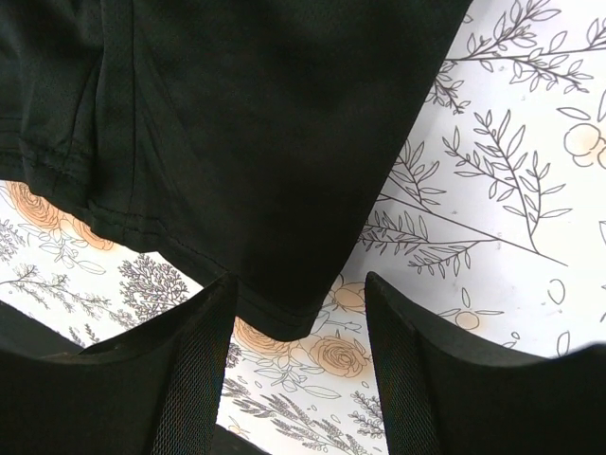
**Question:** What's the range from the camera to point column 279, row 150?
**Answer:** About 13.6 cm

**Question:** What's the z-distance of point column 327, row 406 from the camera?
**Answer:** About 20.4 cm

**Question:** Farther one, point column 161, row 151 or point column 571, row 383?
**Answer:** Point column 161, row 151

